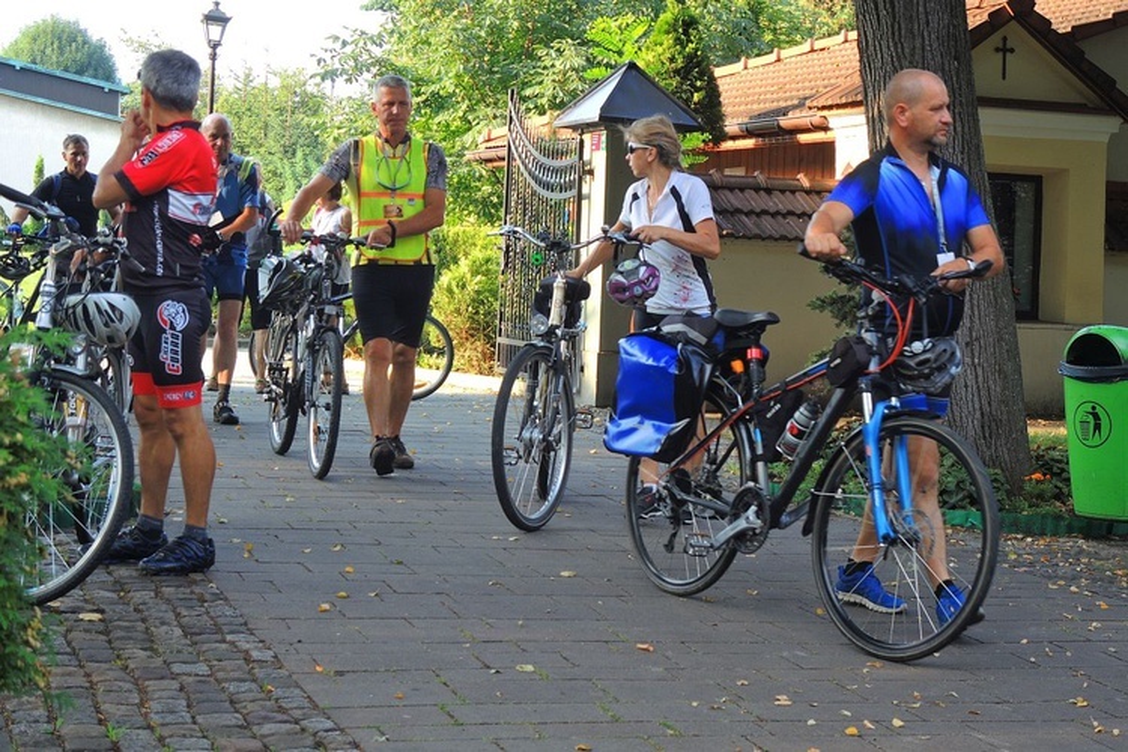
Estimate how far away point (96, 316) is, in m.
6.04
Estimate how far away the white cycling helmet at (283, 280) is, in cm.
983.6
